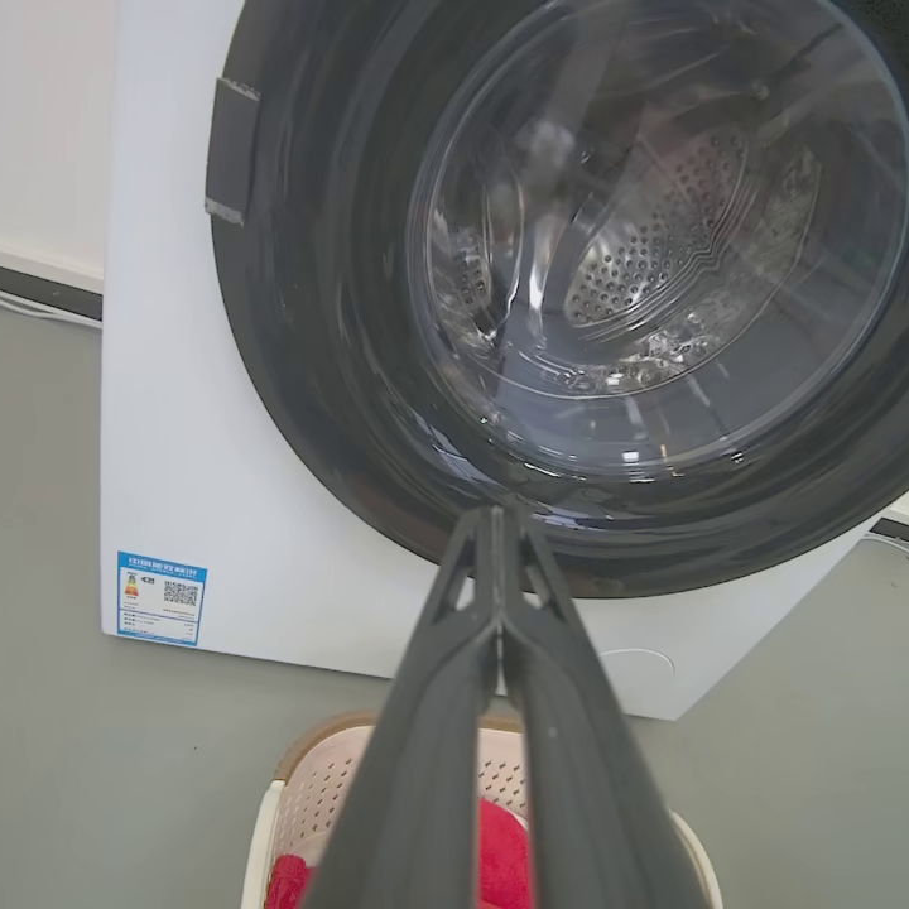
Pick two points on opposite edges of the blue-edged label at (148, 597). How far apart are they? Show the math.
Real size ≈ 6.6 cm
Endpoints: (118, 593), (201, 606)
Apparent size = √((201 - 118)² + (606 - 593)²) = 84 px
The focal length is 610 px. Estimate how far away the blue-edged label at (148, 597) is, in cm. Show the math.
Distance from the camera = focal length · real size / apparent size = 610 · 6.6 / 84 = 47.9 cm
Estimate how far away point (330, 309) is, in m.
0.348
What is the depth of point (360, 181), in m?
0.315
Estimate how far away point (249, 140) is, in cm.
28.1
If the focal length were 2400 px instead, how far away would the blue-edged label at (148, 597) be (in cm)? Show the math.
Distance from the camera = focal length · real size / apparent size = 2400 · 6.6 / 84 = 188.6 cm
